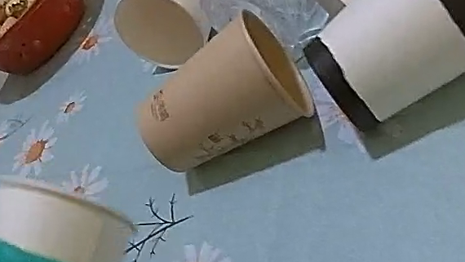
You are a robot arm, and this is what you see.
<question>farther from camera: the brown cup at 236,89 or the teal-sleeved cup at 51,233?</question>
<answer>brown cup</answer>
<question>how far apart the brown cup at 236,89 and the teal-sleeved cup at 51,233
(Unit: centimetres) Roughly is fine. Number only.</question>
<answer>12</answer>
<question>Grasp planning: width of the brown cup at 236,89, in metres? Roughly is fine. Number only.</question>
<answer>0.06</answer>
